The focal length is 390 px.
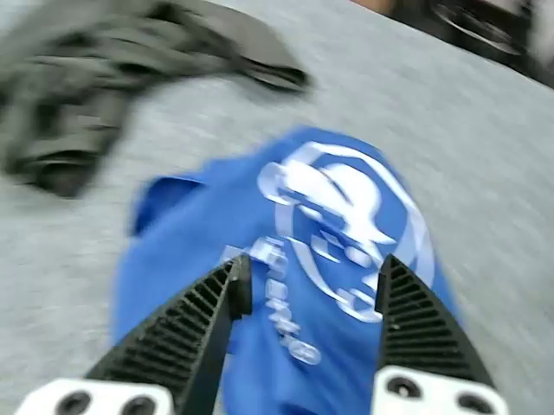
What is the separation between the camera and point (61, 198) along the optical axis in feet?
1.002

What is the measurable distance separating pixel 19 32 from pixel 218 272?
1.043 feet

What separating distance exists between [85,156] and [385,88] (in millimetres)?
286

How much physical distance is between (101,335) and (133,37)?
24.1 centimetres

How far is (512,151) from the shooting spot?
0.387 m

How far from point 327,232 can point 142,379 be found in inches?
7.46

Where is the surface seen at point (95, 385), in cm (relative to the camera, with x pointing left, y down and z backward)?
(3.2, 3.4, -7.4)

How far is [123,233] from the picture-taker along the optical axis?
0.301 m

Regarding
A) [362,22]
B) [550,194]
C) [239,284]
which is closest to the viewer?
[239,284]

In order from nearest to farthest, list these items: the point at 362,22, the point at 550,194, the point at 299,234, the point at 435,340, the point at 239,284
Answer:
the point at 435,340 → the point at 239,284 → the point at 299,234 → the point at 550,194 → the point at 362,22

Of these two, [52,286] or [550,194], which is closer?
[52,286]

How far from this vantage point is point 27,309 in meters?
0.270

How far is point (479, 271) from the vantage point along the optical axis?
33.0 cm

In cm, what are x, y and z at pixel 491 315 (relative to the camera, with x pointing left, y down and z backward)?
(-17.9, 8.9, -31.4)

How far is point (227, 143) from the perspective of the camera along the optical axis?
0.344 m

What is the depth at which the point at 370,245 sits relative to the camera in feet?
0.830

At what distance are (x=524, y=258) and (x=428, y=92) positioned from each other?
0.180 metres

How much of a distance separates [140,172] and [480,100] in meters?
0.344

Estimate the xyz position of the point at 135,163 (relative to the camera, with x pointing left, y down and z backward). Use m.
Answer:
(0.108, -0.033, -0.325)

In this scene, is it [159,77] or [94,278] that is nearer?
[94,278]

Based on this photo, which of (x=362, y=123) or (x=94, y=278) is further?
(x=362, y=123)

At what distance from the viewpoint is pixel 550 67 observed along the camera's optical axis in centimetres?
83.6

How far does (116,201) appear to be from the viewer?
31.0 centimetres
